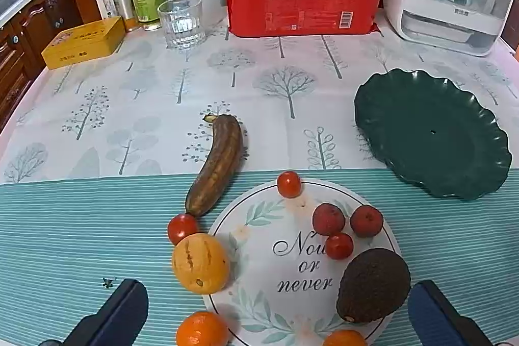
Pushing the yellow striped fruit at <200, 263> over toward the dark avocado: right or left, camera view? Right.
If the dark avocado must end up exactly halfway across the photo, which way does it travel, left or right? Left.
